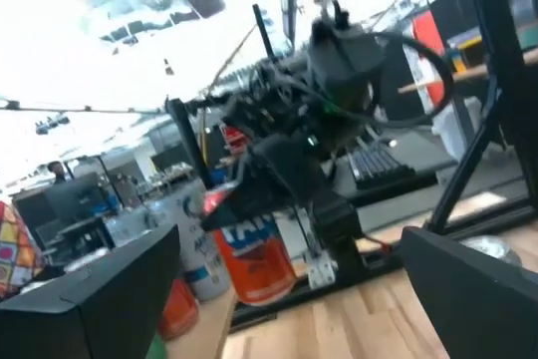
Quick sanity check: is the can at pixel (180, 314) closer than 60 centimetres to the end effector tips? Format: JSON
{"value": true}
